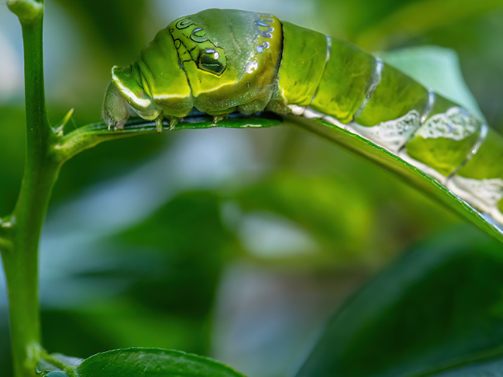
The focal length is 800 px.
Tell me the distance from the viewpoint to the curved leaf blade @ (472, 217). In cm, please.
7.8 centimetres

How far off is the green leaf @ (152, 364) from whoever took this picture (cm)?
7.6 centimetres

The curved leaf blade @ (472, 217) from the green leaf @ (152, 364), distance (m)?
0.034 metres

